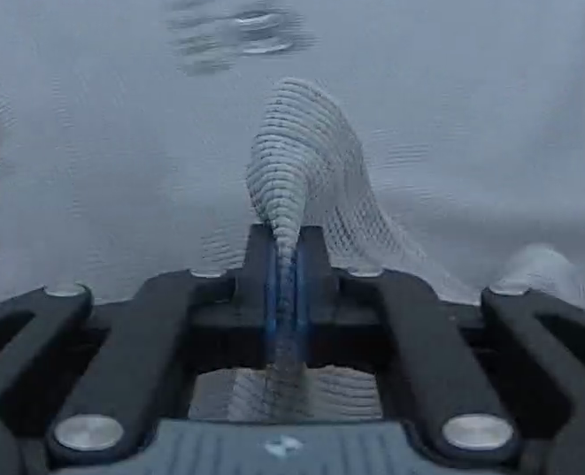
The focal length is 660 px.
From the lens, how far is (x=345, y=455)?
0.07m

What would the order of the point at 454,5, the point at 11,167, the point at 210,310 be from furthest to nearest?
the point at 454,5
the point at 11,167
the point at 210,310

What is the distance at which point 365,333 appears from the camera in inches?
3.94

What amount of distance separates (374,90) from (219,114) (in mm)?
82

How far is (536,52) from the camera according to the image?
0.37 metres

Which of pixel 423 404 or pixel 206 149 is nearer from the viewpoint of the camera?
pixel 423 404

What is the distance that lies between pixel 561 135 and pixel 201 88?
19.0 cm

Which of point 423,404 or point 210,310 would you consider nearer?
point 423,404

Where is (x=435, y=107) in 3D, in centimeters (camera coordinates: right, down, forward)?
(7.4, -6.5, 32.7)

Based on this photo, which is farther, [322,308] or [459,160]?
[459,160]

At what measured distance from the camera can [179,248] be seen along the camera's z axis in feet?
0.84

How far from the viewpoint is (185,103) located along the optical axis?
0.980 ft

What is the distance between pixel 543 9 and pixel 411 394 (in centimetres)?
39.0

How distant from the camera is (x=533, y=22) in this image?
15.12 inches

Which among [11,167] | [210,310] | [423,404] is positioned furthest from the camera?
[11,167]

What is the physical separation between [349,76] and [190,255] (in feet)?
0.44

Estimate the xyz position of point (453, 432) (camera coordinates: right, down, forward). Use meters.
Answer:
(0.017, 0.022, 0.069)

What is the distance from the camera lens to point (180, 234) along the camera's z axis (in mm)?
260

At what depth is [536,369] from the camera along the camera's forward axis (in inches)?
3.19

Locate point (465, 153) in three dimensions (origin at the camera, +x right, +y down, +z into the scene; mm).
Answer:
(84, -39, 310)

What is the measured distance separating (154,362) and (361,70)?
276 mm

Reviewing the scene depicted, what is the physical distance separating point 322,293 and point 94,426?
0.05 meters

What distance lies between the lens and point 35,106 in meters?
0.28
